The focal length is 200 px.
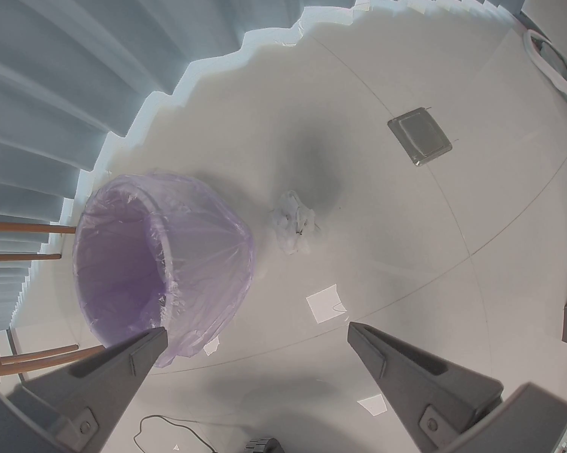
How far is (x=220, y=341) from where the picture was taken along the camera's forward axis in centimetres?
38.9

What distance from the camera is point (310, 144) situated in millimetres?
403

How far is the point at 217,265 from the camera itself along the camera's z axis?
0.698 feet

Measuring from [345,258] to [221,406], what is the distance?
485mm

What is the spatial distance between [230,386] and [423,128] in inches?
28.82

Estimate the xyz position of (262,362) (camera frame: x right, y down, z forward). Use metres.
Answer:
(-0.039, 0.295, 0.368)

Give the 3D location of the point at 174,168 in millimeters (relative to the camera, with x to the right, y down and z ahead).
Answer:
(-279, -154, 449)

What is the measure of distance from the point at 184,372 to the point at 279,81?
0.80 meters

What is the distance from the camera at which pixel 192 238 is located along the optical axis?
0.19m

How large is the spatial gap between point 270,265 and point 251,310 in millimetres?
105

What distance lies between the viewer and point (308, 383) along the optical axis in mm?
347

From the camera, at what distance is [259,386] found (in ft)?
1.19

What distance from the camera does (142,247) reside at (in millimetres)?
291

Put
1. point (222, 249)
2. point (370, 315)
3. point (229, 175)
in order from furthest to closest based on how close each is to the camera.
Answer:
point (229, 175)
point (370, 315)
point (222, 249)

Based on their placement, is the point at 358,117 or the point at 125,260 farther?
the point at 358,117

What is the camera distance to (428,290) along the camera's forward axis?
327 mm

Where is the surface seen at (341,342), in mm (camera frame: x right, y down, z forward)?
(120, 227, 347)

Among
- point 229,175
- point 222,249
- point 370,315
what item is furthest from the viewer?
point 229,175

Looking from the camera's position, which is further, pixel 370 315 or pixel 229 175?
pixel 229 175

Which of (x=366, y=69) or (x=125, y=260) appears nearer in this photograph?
(x=125, y=260)

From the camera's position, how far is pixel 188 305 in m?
0.17

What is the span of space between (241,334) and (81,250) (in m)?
0.35
